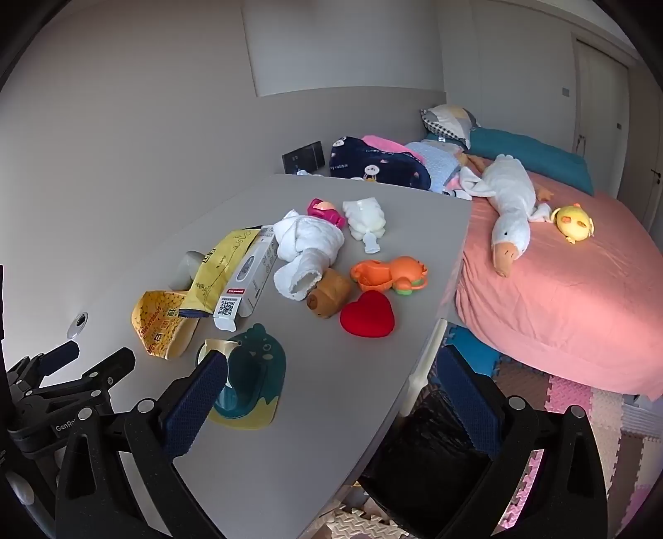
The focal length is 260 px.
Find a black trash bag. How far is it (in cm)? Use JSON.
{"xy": [427, 467], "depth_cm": 60.3}
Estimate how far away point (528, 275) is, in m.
0.64
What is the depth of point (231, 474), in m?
0.14
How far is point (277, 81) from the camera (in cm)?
51.0
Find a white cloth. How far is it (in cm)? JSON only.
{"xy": [309, 242], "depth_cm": 26.1}
